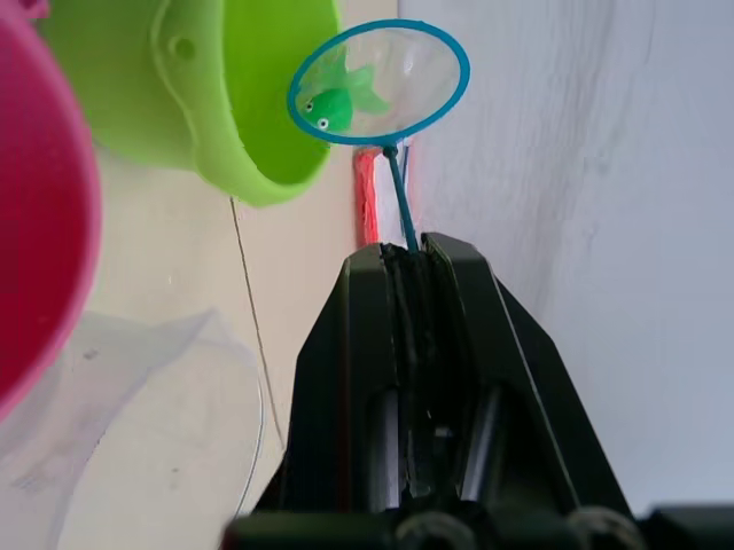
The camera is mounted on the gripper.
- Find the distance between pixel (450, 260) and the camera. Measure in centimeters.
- about 7.3 cm
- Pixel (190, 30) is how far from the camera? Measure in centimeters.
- about 13.7 cm
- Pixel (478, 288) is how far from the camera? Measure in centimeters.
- about 6.8 cm
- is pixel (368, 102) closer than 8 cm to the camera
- no
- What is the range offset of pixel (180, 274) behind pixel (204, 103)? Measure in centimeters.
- about 9.8 cm
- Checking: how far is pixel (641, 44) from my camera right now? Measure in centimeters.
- about 53.8 cm
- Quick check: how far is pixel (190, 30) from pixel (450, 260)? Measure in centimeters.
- about 11.8 cm
